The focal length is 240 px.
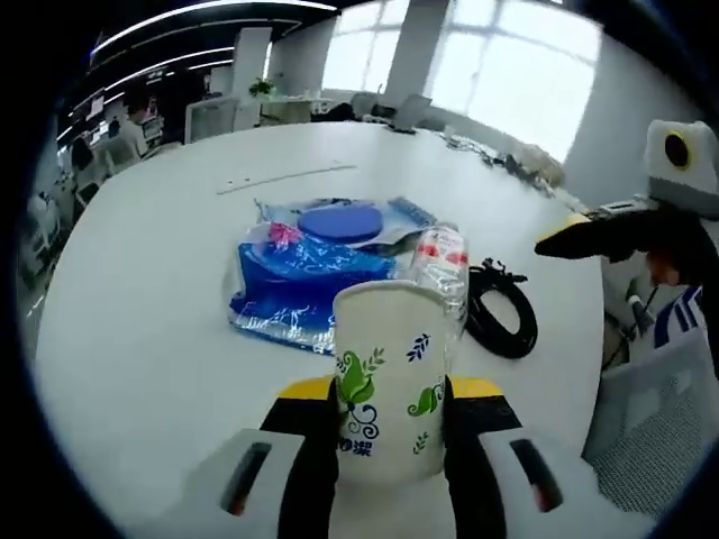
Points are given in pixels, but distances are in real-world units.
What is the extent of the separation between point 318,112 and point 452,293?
2667mm

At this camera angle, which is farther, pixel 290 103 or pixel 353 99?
pixel 290 103

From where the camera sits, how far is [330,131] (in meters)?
0.726

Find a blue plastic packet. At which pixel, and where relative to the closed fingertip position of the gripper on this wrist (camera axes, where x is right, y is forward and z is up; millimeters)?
(293,276), offset (-68, 54, 51)

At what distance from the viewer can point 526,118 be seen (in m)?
1.594

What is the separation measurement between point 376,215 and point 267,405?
0.255 m

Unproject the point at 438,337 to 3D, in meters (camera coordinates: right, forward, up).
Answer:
(0.023, 0.096, -0.025)

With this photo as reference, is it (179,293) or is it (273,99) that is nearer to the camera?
(179,293)

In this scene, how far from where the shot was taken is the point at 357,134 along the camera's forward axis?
0.758 m

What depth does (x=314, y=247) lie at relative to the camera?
8.48 inches

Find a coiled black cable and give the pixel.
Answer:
(502, 319)

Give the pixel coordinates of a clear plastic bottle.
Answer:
(440,261)

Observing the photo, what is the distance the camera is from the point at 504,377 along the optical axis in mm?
181

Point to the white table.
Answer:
[145, 302]

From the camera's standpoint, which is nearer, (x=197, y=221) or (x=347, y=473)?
(x=347, y=473)

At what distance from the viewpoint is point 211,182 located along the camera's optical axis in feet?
1.099

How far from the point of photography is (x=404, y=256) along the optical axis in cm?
27.6

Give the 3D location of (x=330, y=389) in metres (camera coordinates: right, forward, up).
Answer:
(-0.023, 0.095, -0.049)

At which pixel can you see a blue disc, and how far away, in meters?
(339, 219), 0.285 meters

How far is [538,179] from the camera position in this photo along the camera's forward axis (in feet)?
2.878

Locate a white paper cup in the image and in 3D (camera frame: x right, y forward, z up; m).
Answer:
[389,376], at (0.002, 0.085, -0.038)

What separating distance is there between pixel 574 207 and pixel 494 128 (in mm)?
1529

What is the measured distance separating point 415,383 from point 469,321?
5.73 inches
